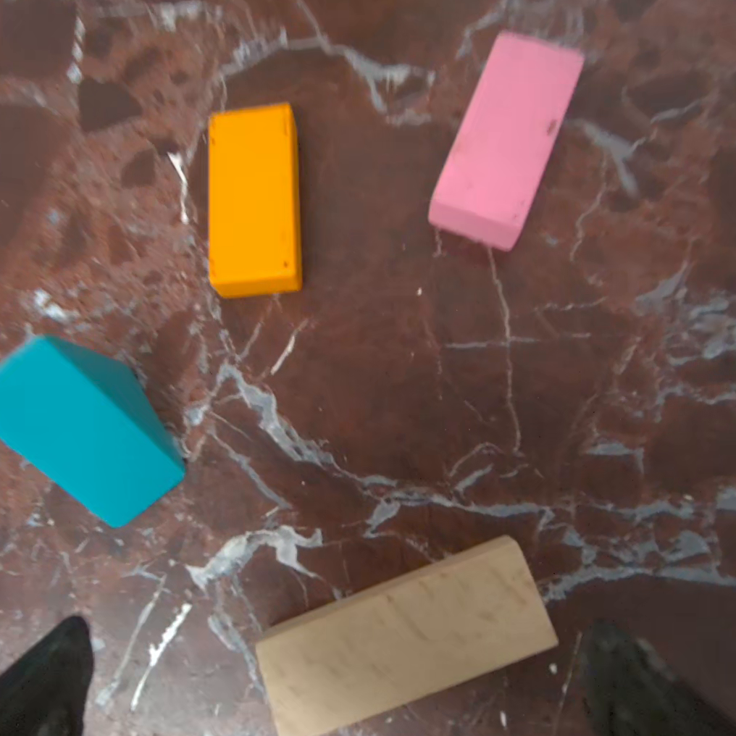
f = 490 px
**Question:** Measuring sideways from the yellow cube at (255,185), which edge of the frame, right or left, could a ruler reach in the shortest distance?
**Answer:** left

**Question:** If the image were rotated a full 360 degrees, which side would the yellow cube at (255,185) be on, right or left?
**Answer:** left

